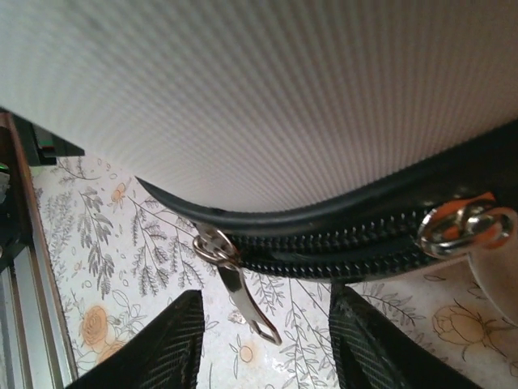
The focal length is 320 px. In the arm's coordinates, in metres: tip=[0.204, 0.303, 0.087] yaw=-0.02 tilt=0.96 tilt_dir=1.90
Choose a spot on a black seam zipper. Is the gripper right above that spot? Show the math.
Black seam zipper: at (340, 243)
Where the gripper would land: (333, 315)
Error right in the picture ≈ 0.029 m
Error up in the picture ≈ 0.010 m
Picture right, in the arm's axes = (cos(yaw), sin(yaw)) = (cos(-0.02), sin(-0.02)) = (1.000, -0.020)
Picture up, in the arm's axes = (-sin(yaw), cos(yaw)) = (0.020, 1.000)
Move = error right · picture right + error up · picture up = 0.029 · (1.000, -0.020) + 0.010 · (0.020, 1.000) = (0.029, 0.009) m
Target = tip + move = (0.204, 0.303) + (0.029, 0.009) = (0.233, 0.312) m
Length of the move = √(0.029² + 0.009²) = 0.030 m
Lined up (within 0.02 m)? 0.030 ≥ 0.02, so no
